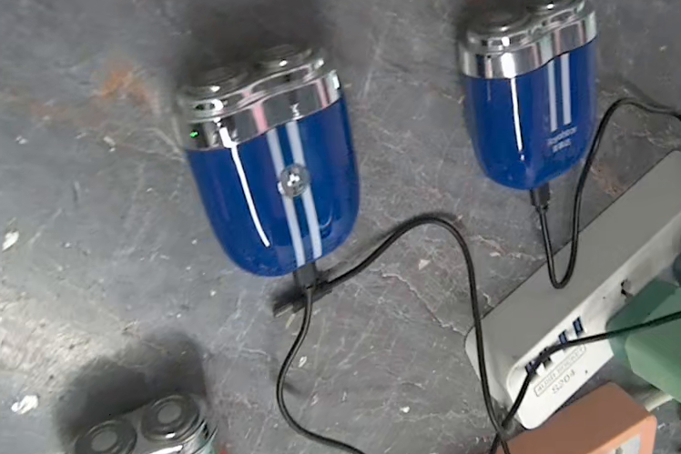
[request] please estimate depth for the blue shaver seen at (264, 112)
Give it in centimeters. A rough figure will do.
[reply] about 19 centimeters
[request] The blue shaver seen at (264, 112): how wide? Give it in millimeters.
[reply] about 52 millimeters
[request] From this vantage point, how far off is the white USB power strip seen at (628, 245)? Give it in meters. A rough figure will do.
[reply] about 0.30 meters
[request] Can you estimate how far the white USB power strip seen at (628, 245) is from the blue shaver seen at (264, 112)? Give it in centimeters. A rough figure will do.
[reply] about 21 centimeters
